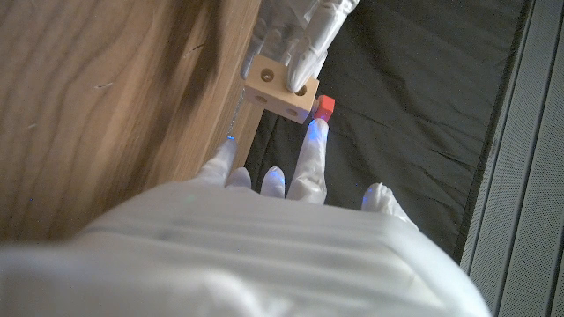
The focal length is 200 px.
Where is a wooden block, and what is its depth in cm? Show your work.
Location: (259, 84)
Endpoints: (247, 75), (312, 103)
Size in pixels = √((312 - 247)² + (103 - 75)²) = 71 px
True size ≈ 6.2 cm
Depth = focal length · true size / size in pixels = 200 · 6.2 / 71 = 17.5 cm
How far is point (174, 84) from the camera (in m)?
0.201
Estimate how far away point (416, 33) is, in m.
0.732
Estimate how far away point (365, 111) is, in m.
0.697
